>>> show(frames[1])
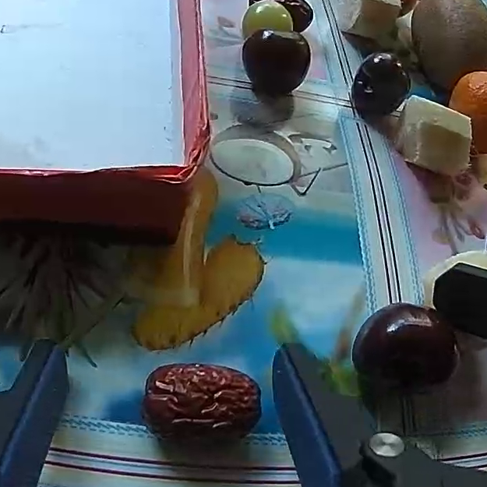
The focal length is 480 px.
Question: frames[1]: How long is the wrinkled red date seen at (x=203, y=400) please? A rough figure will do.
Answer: 3 centimetres.

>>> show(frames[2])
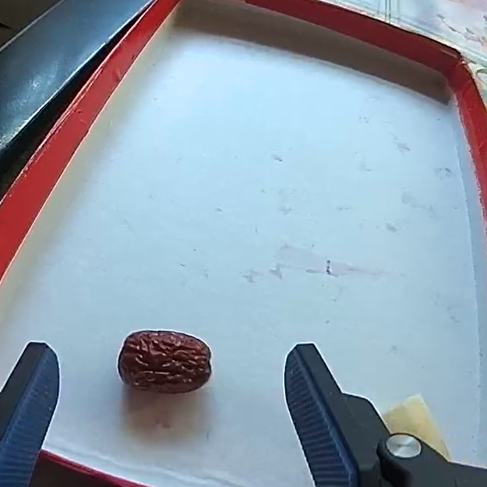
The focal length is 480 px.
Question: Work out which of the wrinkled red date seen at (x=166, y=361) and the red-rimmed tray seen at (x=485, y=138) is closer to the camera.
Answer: The wrinkled red date.

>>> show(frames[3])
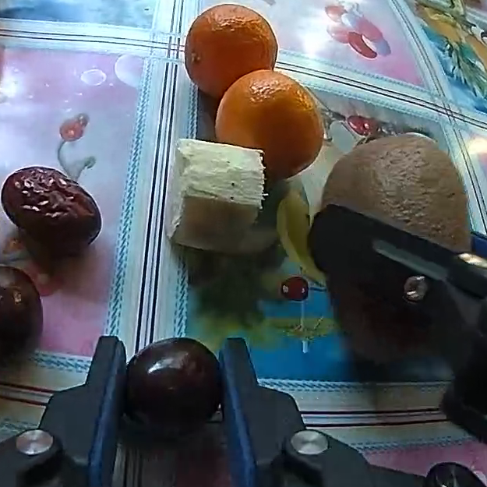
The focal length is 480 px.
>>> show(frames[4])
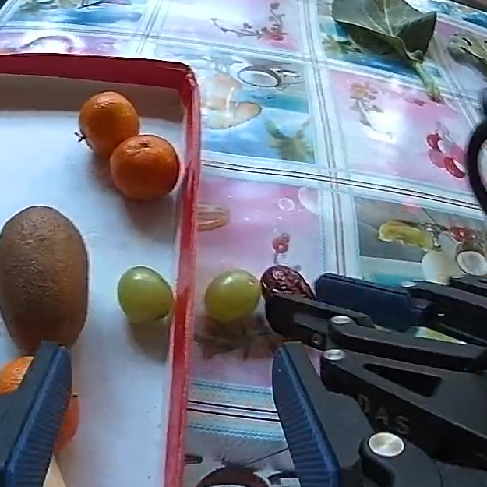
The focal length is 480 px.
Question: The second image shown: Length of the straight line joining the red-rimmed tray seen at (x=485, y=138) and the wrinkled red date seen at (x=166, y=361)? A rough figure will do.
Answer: 21 centimetres.

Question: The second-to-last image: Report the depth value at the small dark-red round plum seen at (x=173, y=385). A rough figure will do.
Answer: 10 centimetres.

